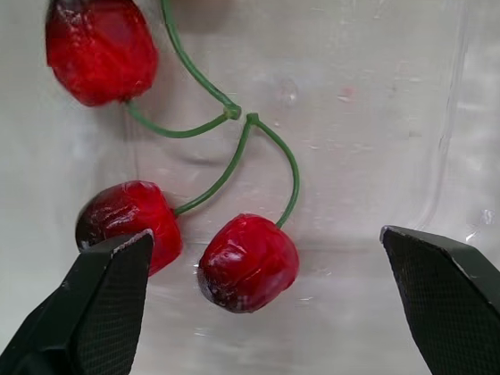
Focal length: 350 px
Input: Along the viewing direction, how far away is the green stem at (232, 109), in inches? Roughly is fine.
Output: Approximately 4 in.
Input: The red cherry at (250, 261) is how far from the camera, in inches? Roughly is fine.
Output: Looks like 4 in.
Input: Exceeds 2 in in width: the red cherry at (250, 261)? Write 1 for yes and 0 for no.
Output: 0
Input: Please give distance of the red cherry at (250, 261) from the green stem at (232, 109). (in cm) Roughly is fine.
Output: Somewhere around 5 cm.
